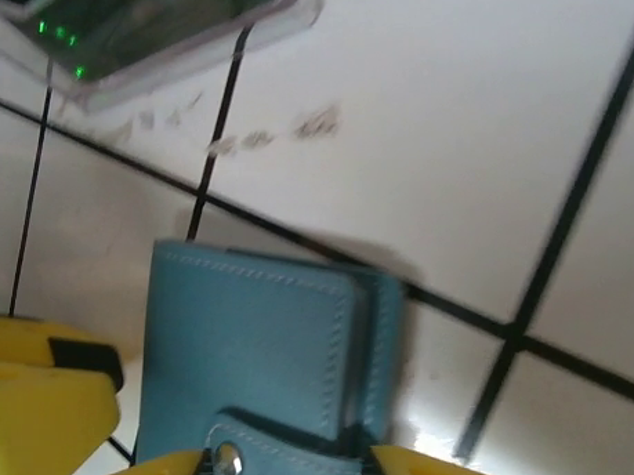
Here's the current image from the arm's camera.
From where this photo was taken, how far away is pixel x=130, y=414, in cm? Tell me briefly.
Seen from the camera, pixel x=130, y=414 lies at a depth of 19 centimetres.

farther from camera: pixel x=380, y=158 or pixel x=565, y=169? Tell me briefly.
Depth comparison of pixel x=380, y=158 and pixel x=565, y=169: the farther is pixel x=380, y=158.

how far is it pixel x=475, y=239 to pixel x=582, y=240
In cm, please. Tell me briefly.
Going straight from pixel x=475, y=239 to pixel x=582, y=240 covers 2 centimetres.

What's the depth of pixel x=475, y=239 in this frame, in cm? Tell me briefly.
Pixel x=475, y=239 appears at a camera distance of 12 centimetres.

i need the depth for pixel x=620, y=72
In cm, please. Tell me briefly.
Pixel x=620, y=72 lies at roughly 11 centimetres from the camera.

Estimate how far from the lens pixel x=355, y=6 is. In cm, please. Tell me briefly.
Pixel x=355, y=6 sits 14 centimetres from the camera.

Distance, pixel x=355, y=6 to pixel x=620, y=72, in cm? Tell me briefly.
distance from pixel x=355, y=6 to pixel x=620, y=72 is roughly 6 centimetres

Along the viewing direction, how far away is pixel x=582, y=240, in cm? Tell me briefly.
Pixel x=582, y=240 is at a depth of 11 centimetres.

